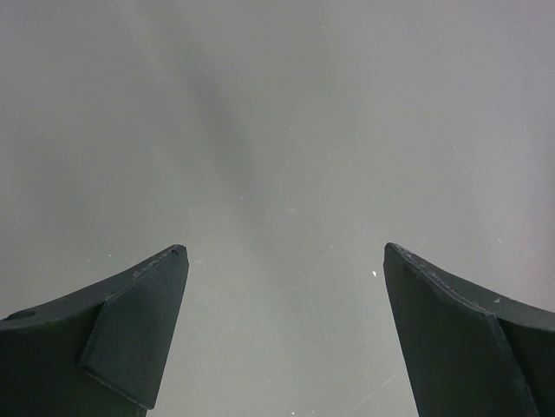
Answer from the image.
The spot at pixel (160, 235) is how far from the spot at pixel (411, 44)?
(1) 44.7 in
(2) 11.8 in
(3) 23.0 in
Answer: (2)
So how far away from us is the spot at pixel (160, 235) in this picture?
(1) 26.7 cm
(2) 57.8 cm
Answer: (1)
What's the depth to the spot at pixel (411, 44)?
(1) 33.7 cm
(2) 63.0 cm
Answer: (1)
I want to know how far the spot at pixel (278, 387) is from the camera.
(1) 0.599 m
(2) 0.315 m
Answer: (2)
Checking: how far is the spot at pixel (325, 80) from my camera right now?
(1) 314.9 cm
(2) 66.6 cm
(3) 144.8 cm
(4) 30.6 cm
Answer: (4)
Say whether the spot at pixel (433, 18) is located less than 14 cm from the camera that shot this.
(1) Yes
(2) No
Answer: (2)
